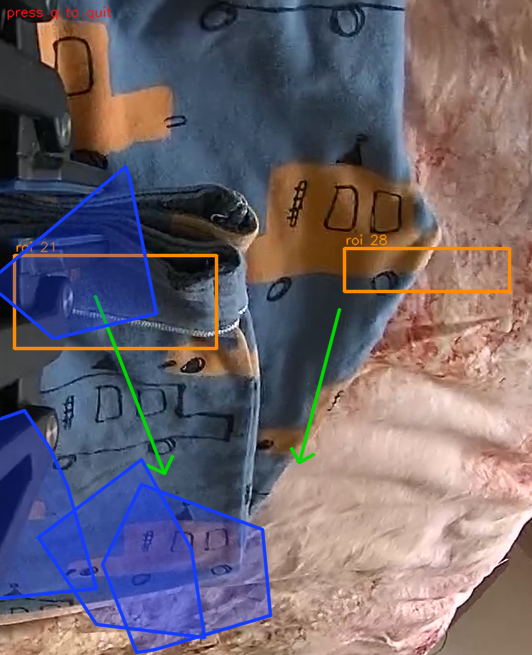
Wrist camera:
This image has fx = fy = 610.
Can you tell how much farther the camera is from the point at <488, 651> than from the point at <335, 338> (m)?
1.215 m.
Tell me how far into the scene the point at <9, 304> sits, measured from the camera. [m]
0.088 m.
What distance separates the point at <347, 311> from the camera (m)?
0.230 m.
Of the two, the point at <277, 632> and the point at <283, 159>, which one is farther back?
The point at <277, 632>.
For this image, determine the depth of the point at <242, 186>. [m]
0.193 m.
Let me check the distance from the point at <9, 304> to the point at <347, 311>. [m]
0.158 m.
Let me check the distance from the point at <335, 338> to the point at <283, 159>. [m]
0.077 m.
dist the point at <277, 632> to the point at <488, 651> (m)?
1.330 m.
